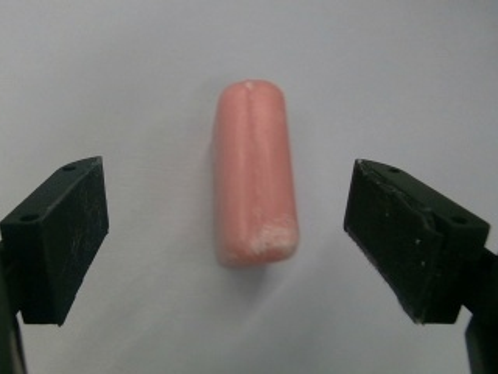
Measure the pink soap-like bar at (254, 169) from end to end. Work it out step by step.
Actual size ≈ 7.7 cm
Edge pixels: (251, 80), (259, 263)
Size in pixels = √((259 - 251)² + (263 - 80)²) = 183 px
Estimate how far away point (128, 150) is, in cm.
19.0
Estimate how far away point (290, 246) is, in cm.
12.7
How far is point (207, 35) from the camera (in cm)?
21.3
